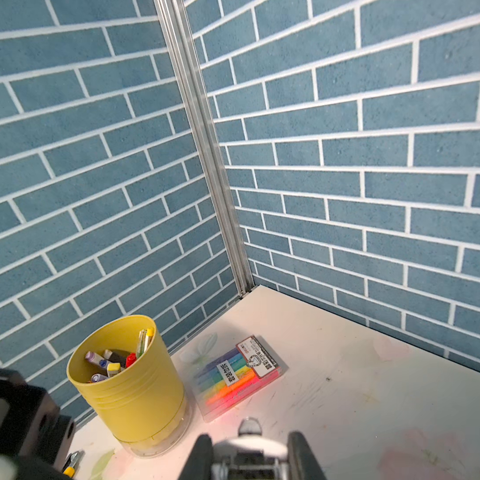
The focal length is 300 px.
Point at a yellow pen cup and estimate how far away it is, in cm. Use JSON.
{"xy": [140, 402], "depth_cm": 37.6}
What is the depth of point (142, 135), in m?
0.52
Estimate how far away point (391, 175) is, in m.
0.39
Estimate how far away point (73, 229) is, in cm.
48.5
